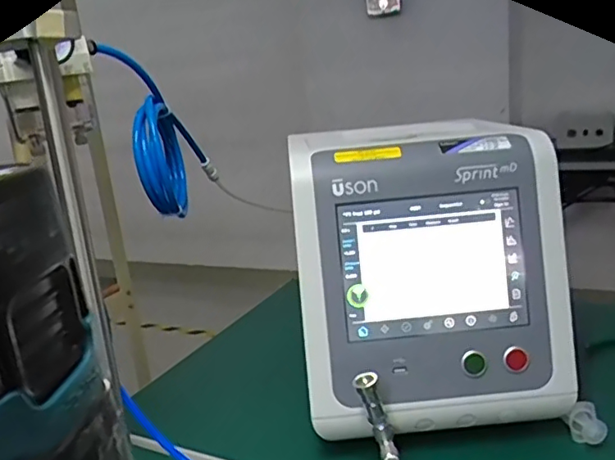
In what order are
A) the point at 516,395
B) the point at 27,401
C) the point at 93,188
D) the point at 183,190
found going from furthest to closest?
the point at 93,188, the point at 183,190, the point at 516,395, the point at 27,401

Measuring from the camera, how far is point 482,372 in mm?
527

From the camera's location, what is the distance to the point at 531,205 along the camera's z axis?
539 mm

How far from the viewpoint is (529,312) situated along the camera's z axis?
52.7 centimetres

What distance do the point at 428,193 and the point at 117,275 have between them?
94.7 centimetres

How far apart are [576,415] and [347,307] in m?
0.240

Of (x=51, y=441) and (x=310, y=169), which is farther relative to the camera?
(x=310, y=169)

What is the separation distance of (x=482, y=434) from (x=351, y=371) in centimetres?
14.2

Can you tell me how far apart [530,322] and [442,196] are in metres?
0.143

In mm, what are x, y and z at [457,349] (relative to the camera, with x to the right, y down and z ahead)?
(140, 112, 530)

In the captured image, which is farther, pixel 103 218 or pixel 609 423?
pixel 103 218

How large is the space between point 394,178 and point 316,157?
7.8cm

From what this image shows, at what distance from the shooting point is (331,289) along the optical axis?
1.750ft

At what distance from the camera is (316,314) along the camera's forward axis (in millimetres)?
535

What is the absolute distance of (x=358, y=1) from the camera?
7.641 feet

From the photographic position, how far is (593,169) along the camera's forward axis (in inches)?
56.70

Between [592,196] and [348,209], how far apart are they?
1.361 m

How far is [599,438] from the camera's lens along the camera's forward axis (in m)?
0.515

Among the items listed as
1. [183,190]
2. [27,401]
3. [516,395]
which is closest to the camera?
[27,401]

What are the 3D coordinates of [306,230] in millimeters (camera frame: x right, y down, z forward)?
(-1, 0, 534)

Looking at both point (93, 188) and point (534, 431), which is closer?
point (534, 431)

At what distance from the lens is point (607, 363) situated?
635mm

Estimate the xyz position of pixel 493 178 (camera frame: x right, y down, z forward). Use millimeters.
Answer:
(173, -48, 525)
